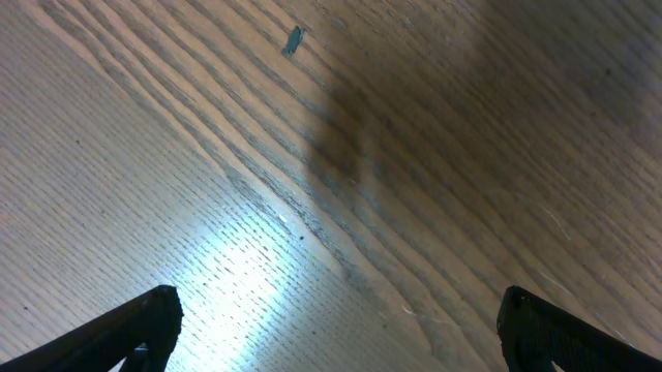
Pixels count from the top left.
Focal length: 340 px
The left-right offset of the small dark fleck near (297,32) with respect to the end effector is 1.7 cm left.
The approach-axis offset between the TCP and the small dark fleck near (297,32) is 10.9 cm.
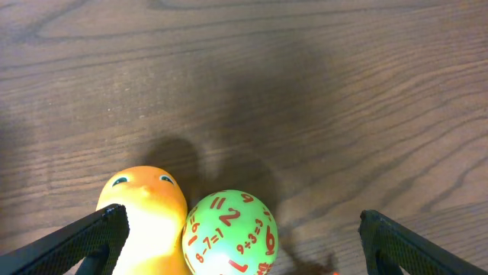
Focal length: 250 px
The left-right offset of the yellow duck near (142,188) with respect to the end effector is 6.3 cm left.
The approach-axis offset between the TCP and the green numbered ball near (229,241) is 3.4 cm.
